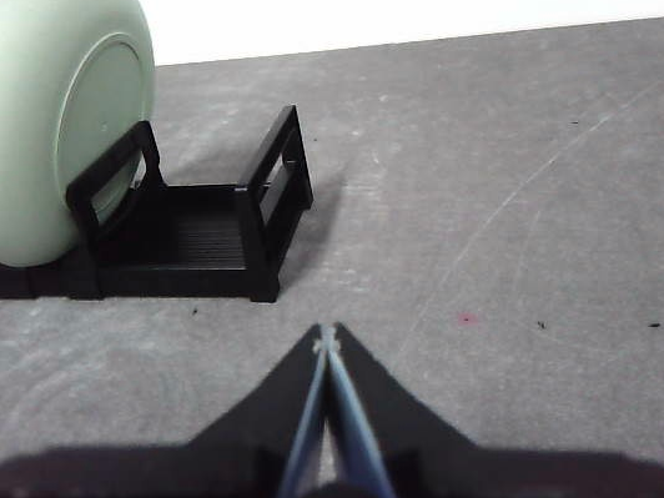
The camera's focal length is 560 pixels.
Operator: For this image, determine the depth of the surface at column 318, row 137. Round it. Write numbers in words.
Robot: fifty-three centimetres
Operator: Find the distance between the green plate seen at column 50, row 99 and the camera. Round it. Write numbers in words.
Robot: twenty-nine centimetres
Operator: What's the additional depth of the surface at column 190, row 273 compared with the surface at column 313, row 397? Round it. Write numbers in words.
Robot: twenty-four centimetres
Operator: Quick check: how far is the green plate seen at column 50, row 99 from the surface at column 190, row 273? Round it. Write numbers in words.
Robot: twelve centimetres
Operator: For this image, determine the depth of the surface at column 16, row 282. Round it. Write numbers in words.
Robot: thirty-seven centimetres
